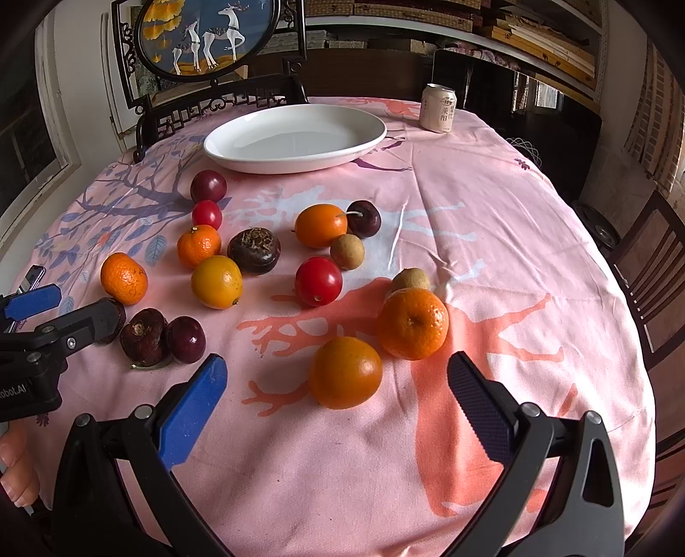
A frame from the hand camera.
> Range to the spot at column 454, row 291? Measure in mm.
180
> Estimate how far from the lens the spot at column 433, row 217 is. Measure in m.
0.237
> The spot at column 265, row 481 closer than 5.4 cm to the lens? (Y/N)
N
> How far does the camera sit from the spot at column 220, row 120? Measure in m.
0.482
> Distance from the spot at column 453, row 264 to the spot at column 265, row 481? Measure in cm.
19.7
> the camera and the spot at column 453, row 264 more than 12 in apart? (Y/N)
N
